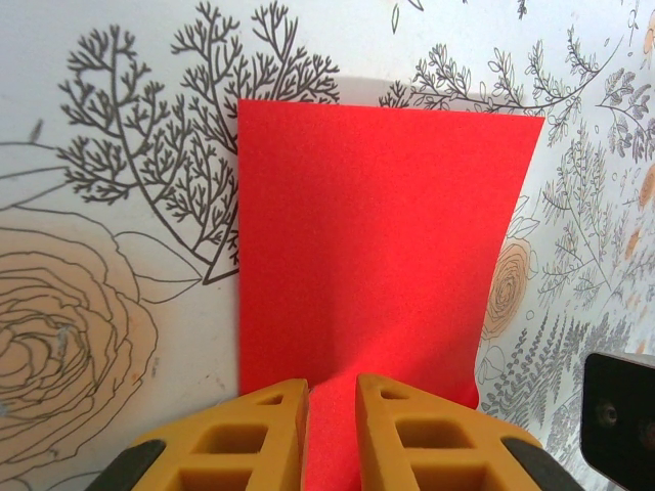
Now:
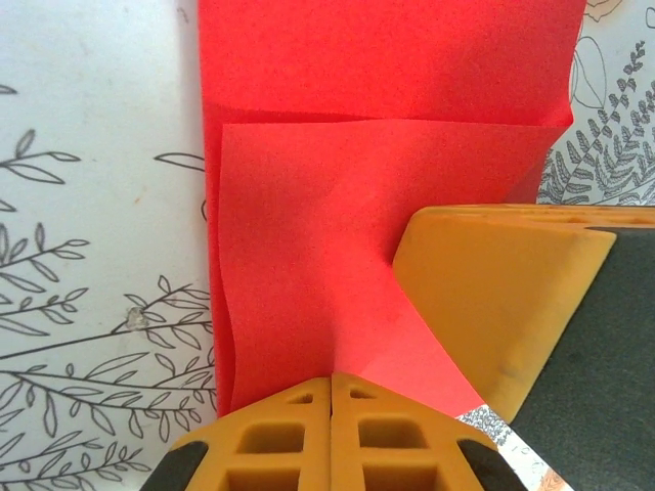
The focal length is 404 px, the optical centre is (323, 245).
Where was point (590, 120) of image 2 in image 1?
[495, 384]
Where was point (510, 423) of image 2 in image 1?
moved
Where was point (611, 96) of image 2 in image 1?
[508, 365]
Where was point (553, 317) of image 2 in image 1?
out of view
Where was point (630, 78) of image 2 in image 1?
[519, 349]
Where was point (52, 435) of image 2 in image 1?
out of view
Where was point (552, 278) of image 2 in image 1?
out of view
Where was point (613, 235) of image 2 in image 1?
out of view
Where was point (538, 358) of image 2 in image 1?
out of view
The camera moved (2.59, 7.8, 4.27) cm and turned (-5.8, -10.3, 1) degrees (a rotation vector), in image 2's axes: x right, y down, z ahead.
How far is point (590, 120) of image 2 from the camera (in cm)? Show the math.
In image 1: (495, 384)
Lens distortion: small
Without the rotation = (495, 384) rotated by (5.8, 10.3, -1) degrees = (584, 347)
Disparity in y = 347 - 120 = 227 px
Pixels from centre = 347 - 245 = 102 px
Depth = (focal length * move down - pixels from centre * move ahead) / disparity = (404 * 7.8 - 102 * 4.27) / 227 = (3151.2 - 435.54) / 227 = 2715.66 / 227 = 12.0 cm
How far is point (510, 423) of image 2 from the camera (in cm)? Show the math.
In image 1: it moved, so can't triangulate
Depth by eye ≈ 6.8 cm
